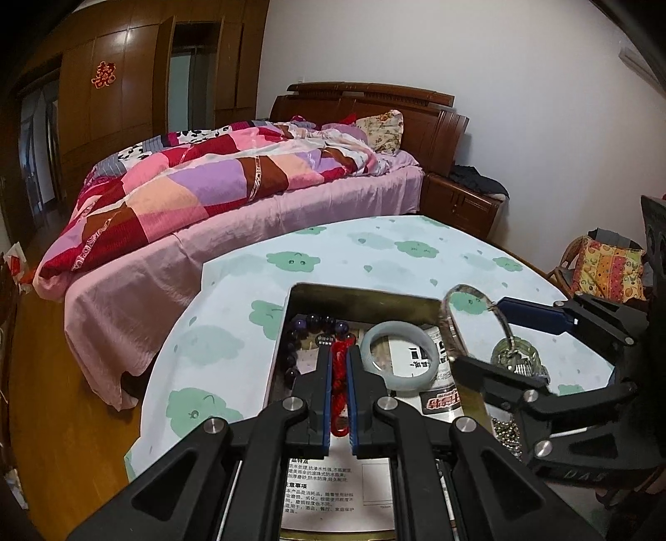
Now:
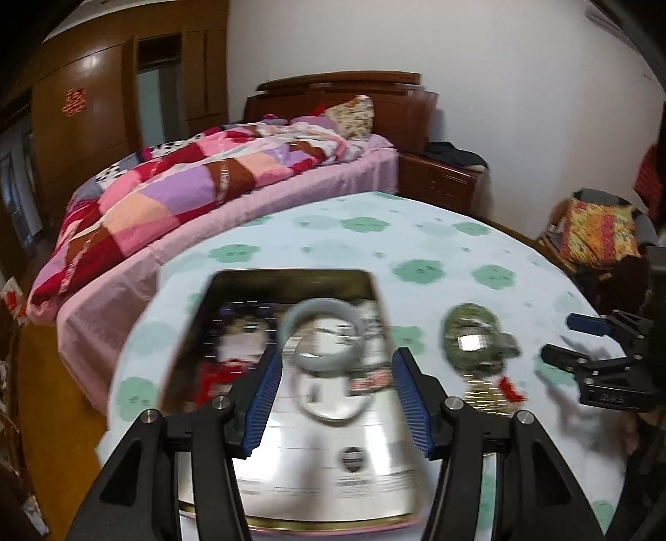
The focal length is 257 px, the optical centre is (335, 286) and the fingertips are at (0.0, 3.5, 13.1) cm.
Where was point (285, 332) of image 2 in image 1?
[366, 352]
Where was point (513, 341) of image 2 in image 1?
[546, 372]
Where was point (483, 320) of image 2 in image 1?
[524, 352]
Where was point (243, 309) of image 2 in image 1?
[316, 324]
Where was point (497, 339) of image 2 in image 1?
[535, 370]
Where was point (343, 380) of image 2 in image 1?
[418, 400]
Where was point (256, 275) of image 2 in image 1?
[330, 291]
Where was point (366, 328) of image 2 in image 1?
[438, 353]
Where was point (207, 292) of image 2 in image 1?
[288, 304]
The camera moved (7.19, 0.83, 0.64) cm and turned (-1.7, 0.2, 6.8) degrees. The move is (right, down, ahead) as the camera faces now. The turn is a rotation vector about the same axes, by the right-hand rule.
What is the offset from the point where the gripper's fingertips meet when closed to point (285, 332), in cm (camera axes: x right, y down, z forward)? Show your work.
In image 1: (366, 352)
Lens distortion: small
Without the rotation = (366, 352) rotated by (1.7, -0.2, -6.8) degrees = (372, 340)
Disparity in x = 372 - 285 = 87 px
Pixels from centre = 372 - 335 = 37 px
Depth = (focal length * move right - pixels from centre * move ahead) / disparity = (257 * 7.19 - 37 * 0.64) / 87 = (1847.83 - 23.68) / 87 = 1824.15 / 87 = 21.0 cm
Right of the camera = (x - centre x) * depth / focal length = (285 - 335) * 21.0 / 257 = -4.1 cm
Down from the camera = (y - centre y) * depth / focal length = (332 - 286) * 21.0 / 257 = 3.8 cm
From the fingertips = (right, down, depth) - fingertips = (-4.1, 3.8, 21.0) - (0.0, 3.5, 13.1) = (-4.1, 0.3, 7.9) cm
Would the fingertips close on that exact spot? no
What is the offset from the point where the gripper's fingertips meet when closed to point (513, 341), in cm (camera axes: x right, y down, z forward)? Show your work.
In image 1: (546, 372)
Lens distortion: too large to triangulate
Depth: about 19.8 cm
Right of the camera: about 16.9 cm
Down from the camera: about 5.2 cm
From the fingertips = (right, down, depth) - fingertips = (16.9, 5.2, 19.8) - (0.0, 3.5, 13.1) = (16.9, 1.7, 6.7) cm
Would the fingertips close on that exact spot? no
